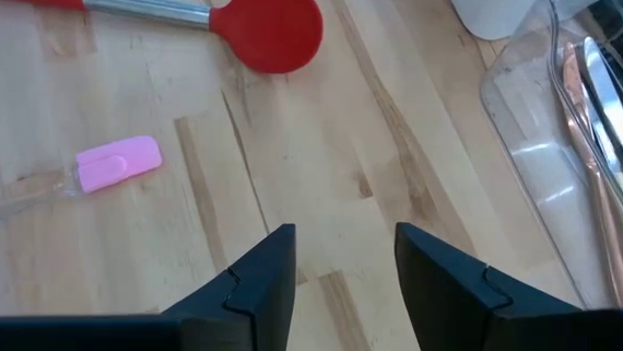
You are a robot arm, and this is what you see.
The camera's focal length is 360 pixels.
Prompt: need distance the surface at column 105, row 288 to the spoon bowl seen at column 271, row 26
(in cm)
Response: about 23 cm

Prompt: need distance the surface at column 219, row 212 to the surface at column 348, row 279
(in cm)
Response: about 11 cm

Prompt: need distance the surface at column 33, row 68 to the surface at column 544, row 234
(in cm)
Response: about 43 cm

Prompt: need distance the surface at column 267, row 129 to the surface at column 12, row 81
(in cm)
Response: about 21 cm

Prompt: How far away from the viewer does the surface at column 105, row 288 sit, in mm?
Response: about 249 mm

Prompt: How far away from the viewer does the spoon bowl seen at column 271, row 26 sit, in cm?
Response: about 28 cm

